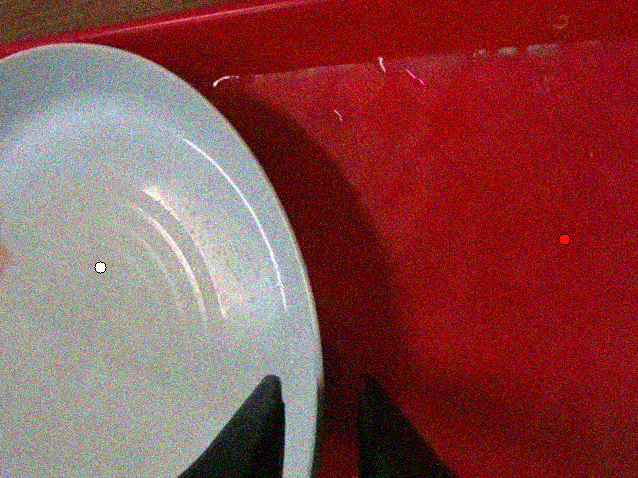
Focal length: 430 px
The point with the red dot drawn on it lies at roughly 9.8cm from the camera.
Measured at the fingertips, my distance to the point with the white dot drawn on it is 8.4cm.
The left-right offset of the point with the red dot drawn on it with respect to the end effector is 5.6cm right.
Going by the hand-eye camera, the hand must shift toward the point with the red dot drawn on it up.
